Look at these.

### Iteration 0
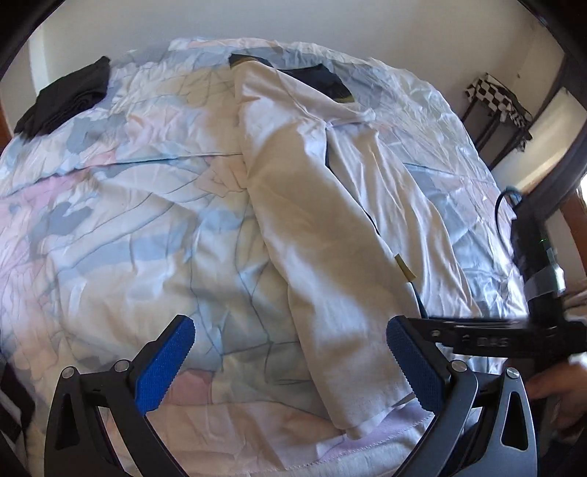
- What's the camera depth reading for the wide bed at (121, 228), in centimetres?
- about 19.8 cm
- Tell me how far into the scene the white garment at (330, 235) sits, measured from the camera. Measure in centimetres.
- about 23.1 cm
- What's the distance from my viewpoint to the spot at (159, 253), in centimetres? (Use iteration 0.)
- about 19.8 cm
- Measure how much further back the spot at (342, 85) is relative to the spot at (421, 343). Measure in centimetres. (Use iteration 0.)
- about 33.0 cm

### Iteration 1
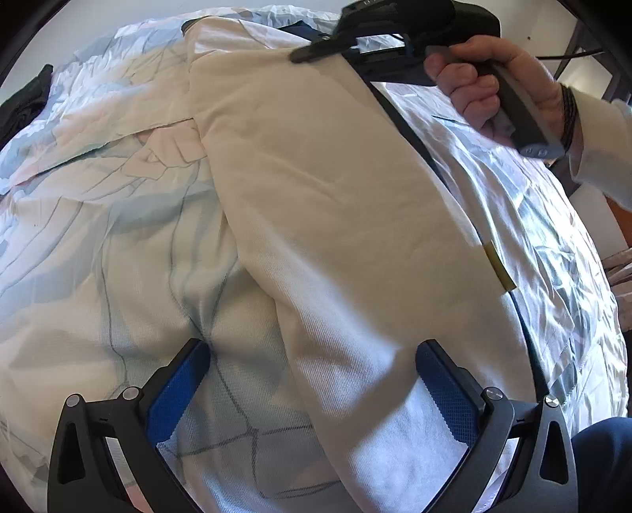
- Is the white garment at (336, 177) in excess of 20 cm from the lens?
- no
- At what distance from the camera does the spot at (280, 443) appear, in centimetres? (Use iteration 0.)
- about 14.2 cm
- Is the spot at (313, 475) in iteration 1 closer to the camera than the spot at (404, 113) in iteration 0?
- yes
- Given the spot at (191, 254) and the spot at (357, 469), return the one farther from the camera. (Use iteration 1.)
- the spot at (191, 254)
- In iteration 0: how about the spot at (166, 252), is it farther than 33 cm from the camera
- no
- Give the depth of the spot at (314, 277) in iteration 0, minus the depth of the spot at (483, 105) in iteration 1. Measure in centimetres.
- 10.5 cm
